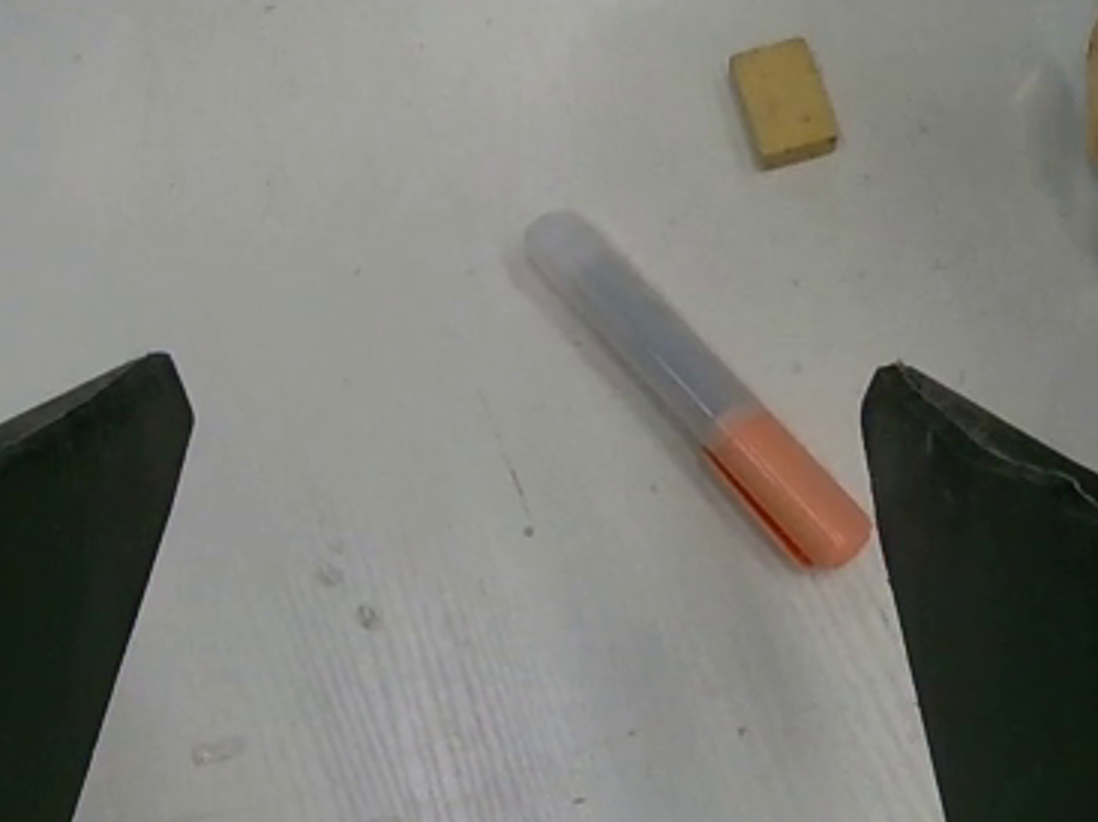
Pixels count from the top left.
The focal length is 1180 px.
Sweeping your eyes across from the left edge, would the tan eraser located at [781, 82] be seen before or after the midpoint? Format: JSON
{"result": "after"}
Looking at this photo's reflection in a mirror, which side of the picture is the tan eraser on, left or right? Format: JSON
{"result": "left"}
